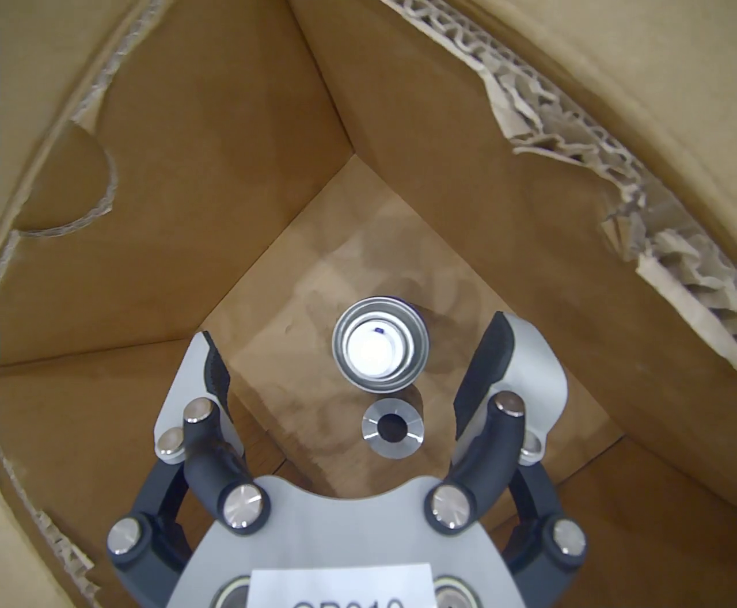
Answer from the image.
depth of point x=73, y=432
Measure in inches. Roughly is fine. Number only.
6
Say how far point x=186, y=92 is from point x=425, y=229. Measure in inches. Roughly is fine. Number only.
6
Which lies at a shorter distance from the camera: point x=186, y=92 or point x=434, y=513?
point x=434, y=513
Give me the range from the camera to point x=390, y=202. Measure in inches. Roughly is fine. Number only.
9
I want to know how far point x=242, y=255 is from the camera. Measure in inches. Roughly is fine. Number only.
9
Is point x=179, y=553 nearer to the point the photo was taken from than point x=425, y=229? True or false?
true
